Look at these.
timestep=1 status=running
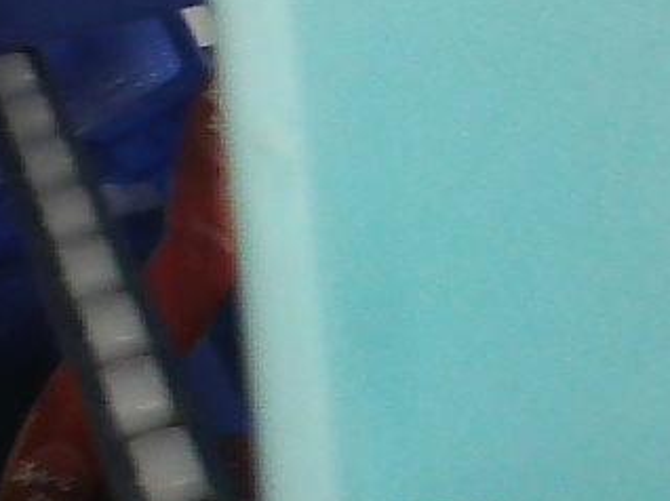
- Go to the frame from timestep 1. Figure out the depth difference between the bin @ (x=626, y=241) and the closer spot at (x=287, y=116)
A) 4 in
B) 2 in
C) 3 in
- A
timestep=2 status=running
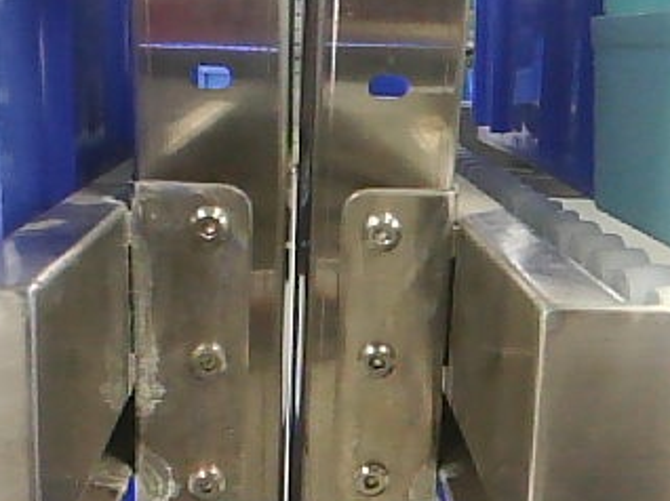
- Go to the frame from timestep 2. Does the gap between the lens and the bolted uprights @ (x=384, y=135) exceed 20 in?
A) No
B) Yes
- A
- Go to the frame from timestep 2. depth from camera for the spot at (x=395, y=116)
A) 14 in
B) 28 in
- A
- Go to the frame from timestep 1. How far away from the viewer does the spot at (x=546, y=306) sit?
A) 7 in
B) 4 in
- A
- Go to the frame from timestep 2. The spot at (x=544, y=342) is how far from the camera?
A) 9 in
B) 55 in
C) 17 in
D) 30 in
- A
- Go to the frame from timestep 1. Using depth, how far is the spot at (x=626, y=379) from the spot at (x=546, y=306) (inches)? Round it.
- 1 in
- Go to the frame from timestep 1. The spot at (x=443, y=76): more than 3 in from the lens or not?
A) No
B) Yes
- B
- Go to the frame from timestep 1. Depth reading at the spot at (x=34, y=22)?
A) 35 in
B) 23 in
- B
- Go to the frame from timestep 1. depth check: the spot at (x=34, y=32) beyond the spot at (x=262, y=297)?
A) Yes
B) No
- A
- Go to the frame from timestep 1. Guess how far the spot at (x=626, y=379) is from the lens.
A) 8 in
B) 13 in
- A
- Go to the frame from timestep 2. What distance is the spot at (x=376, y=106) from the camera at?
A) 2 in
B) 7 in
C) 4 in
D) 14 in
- D
